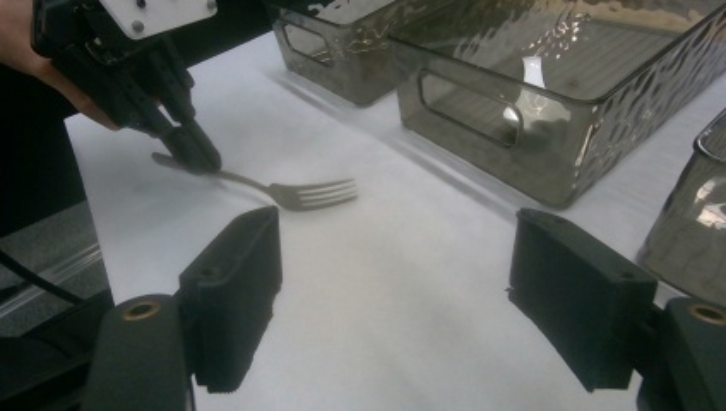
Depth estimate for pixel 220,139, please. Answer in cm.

~35 centimetres

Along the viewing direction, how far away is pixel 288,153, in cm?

~32 centimetres

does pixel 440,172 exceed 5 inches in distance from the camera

Yes

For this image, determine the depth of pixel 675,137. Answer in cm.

~25 centimetres

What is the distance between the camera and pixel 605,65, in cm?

~32 centimetres

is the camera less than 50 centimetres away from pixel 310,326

Yes

